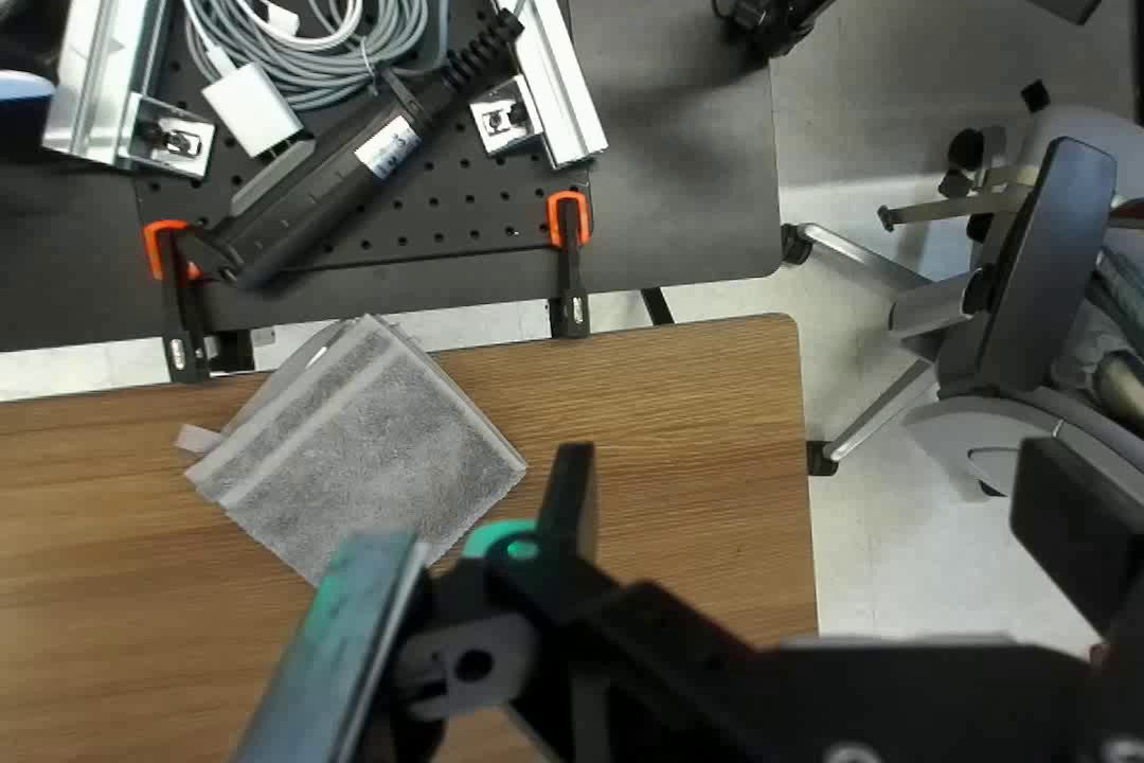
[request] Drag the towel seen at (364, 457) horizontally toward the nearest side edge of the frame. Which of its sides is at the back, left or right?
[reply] right
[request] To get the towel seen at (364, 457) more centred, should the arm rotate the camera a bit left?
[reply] yes
